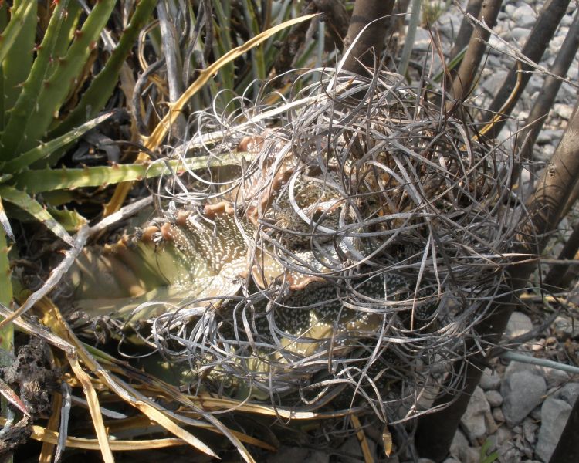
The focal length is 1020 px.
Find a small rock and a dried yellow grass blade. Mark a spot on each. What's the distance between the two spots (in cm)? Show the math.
Small rock: pixel (475, 416), depth ≈ 66.9 cm
Dried yellow grass blade: pixel (185, 99), depth ≈ 63.7 cm
Offset in the image plane ≈ 27.7 cm
Depth offset = 66.9 - 63.7 = 3.2 cm
Total distance = sqrt(offset in the image plane^2 + depth offset^2) = sqrt(27.7^2 + 3.2^2) = 27.9 cm
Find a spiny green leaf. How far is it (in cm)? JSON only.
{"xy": [106, 174], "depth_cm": 62.1}
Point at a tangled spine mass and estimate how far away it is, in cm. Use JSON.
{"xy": [323, 246], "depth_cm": 54.7}
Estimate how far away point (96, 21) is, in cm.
62.2
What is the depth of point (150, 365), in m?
0.593
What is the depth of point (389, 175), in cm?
54.0
